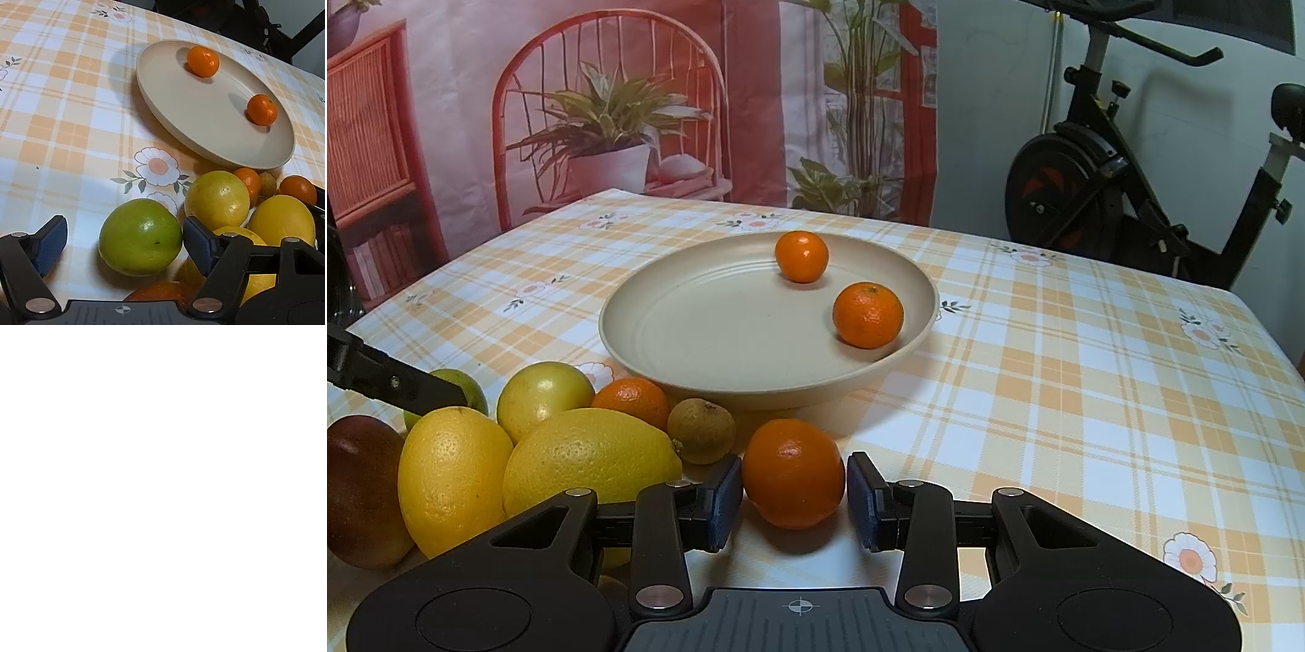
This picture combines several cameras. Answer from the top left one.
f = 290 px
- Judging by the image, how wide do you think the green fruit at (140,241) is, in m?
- I'd put it at 0.044 m.
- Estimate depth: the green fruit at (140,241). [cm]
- Close to 13.5 cm.
